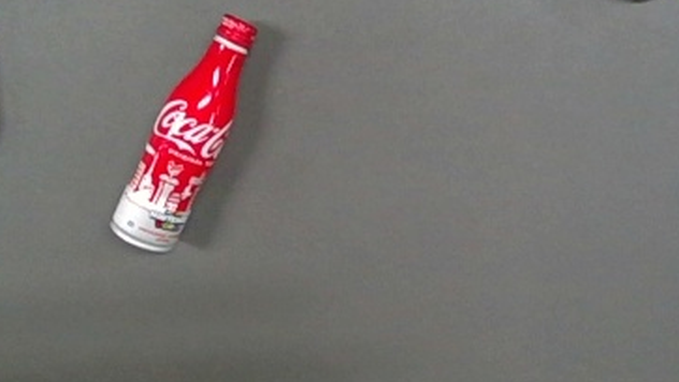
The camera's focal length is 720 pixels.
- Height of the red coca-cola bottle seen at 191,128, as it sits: 2in
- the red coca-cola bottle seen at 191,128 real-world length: 8in
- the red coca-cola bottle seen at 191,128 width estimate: 2in
